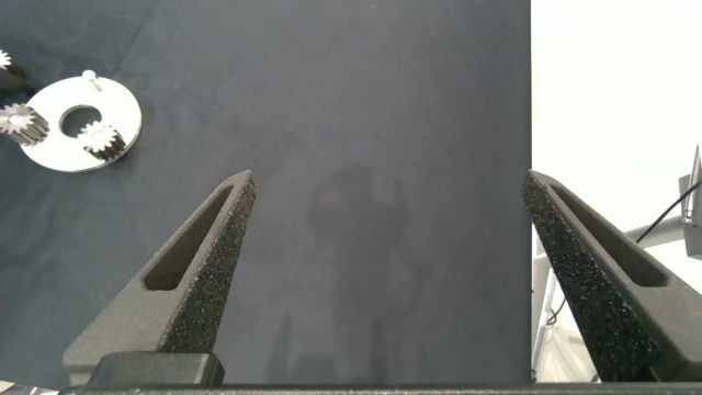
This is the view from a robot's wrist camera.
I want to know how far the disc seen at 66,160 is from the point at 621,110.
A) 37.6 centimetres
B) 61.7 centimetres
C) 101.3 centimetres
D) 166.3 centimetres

C) 101.3 centimetres

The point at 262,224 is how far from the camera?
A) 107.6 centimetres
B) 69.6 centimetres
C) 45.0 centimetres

C) 45.0 centimetres

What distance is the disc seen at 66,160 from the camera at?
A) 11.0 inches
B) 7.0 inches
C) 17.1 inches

C) 17.1 inches

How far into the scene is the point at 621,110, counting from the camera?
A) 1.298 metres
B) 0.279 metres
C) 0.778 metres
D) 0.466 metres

C) 0.778 metres

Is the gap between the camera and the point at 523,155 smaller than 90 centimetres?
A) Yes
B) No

A) Yes

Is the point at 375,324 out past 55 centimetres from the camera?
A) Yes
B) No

B) No

